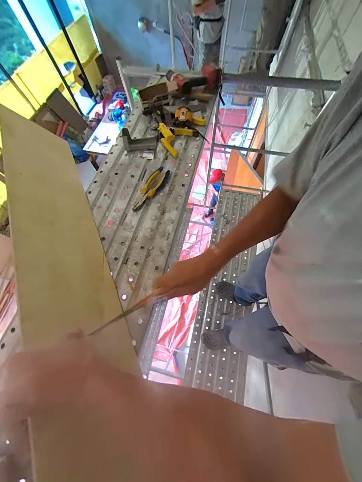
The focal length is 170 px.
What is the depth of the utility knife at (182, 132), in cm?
76.1
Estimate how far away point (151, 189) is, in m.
0.62
